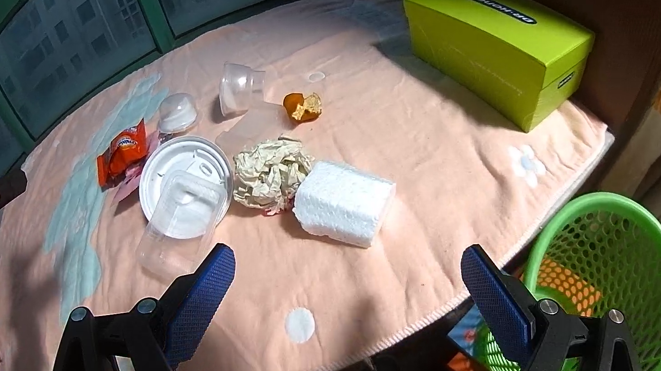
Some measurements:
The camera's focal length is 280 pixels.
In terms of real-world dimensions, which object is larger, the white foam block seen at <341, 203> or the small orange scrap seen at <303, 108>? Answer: white foam block
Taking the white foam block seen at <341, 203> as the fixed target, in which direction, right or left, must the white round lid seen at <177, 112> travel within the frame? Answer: right
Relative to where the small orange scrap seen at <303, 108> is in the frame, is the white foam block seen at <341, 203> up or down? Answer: down
